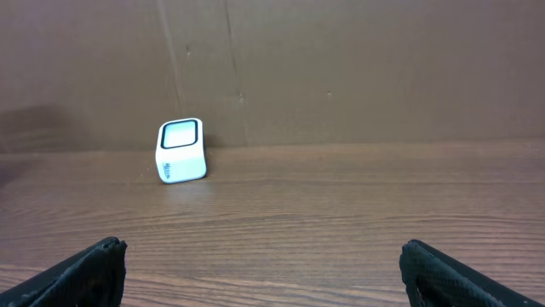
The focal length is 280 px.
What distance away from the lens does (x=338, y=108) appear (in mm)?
590

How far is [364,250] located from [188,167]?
1.115 feet

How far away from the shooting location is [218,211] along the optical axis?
437mm

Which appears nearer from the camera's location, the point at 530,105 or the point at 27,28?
the point at 530,105

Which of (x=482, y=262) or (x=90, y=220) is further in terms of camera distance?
(x=90, y=220)

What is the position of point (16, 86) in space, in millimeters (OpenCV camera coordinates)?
(-653, -169, 705)

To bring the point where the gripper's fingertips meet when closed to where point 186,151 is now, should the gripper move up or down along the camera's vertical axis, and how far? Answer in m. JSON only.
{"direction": "up", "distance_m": 0.036}

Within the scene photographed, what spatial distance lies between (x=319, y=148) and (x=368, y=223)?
0.835 feet

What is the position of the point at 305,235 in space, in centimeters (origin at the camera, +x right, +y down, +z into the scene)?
(4.7, 11.1, 36.7)

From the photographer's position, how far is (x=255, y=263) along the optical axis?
331mm

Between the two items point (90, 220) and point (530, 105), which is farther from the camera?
point (530, 105)

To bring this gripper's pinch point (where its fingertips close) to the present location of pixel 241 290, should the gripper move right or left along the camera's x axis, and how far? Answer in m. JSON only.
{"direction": "left", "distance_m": 0.031}

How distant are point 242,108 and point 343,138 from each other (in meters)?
0.237

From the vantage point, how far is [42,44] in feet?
2.112

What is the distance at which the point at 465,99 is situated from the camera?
54.0 cm

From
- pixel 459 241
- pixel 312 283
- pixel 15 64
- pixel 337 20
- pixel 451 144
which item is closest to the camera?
pixel 312 283

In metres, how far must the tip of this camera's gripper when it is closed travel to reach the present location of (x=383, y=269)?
0.264

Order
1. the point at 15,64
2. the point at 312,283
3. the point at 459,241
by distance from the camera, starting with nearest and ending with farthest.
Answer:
1. the point at 312,283
2. the point at 459,241
3. the point at 15,64

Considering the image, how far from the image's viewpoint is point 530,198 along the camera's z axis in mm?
390

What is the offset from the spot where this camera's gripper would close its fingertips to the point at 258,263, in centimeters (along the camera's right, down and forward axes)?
(-1.4, 9.9, 23.7)

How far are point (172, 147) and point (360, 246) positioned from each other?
371 mm

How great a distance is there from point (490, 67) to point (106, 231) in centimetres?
72.3

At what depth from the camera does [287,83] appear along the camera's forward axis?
58.6 cm

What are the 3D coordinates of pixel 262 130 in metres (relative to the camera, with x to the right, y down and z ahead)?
(-0.017, -0.051, 0.641)

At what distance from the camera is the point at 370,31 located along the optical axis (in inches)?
20.33

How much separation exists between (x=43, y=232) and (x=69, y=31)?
0.451m

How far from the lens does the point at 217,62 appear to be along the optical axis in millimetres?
591
